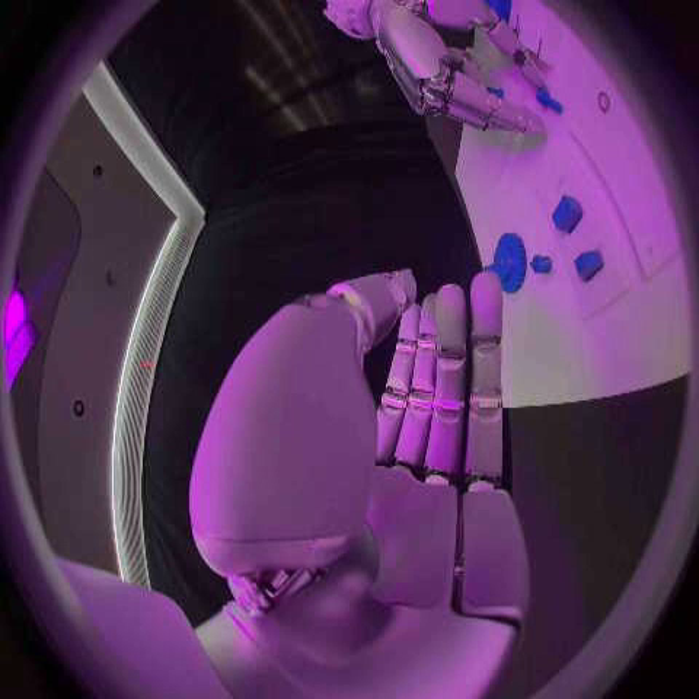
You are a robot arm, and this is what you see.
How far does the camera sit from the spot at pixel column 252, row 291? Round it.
Approximately 87 centimetres.
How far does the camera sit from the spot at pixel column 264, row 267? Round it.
Approximately 90 centimetres.
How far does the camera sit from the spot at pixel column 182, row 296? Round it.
Approximately 108 centimetres.
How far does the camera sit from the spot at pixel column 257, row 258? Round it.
Approximately 94 centimetres.
